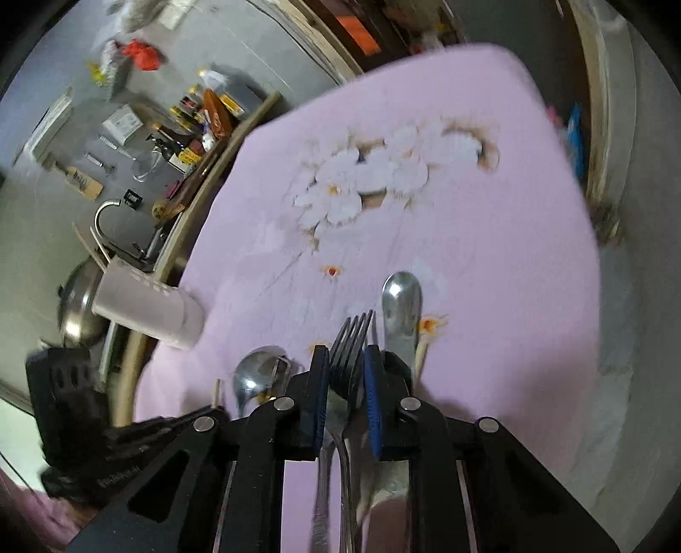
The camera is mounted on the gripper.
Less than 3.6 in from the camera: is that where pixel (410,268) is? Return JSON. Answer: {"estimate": false}
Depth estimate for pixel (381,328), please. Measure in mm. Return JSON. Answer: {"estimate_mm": 132}
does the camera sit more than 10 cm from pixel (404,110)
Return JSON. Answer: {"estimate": true}
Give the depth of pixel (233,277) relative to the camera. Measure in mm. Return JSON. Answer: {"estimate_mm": 255}
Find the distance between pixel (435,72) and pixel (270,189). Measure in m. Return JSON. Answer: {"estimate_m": 0.243}
